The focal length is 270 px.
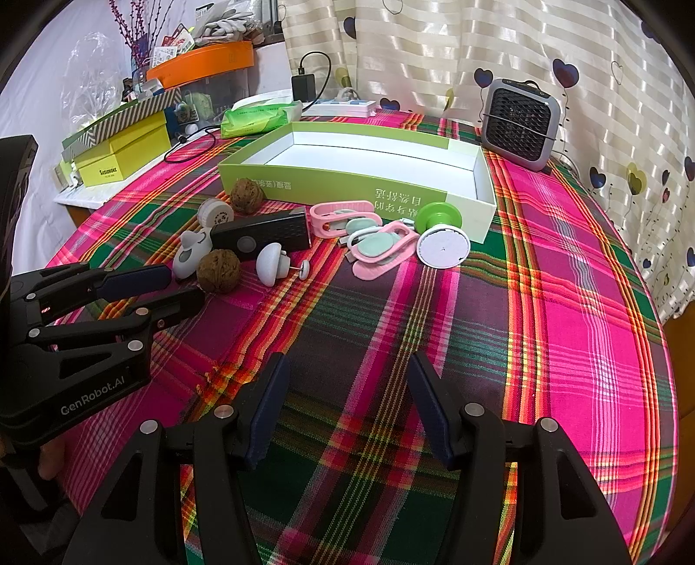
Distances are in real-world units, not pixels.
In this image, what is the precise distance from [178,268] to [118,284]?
0.149 ft

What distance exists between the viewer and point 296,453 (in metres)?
0.098

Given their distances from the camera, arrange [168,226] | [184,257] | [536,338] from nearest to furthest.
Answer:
[536,338] < [184,257] < [168,226]

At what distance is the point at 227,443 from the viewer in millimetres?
63

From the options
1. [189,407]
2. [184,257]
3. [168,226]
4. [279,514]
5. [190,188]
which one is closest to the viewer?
[279,514]

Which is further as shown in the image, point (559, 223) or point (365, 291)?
point (559, 223)

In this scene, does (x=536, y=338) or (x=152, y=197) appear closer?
(x=536, y=338)

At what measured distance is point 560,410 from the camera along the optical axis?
0.100 m

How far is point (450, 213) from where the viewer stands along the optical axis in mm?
163

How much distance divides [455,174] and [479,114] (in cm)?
34.1

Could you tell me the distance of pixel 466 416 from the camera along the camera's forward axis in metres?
0.070

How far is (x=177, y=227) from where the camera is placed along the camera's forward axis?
21.1 centimetres

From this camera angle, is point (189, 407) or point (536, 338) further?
point (536, 338)

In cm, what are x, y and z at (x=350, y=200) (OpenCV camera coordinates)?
(0.4, -7.1, 19.8)

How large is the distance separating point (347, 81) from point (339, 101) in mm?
84

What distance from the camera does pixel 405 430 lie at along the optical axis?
0.105 m

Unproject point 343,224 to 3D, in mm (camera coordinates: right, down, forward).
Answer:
(-2, -48, 185)

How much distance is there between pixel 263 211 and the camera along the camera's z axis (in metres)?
0.215

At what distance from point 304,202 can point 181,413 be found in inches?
7.14

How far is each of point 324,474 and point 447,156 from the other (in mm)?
320

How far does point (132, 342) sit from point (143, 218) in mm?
229

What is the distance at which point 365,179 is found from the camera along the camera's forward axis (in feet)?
0.590

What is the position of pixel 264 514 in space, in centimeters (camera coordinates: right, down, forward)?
(-3.4, 9.3, 7.9)
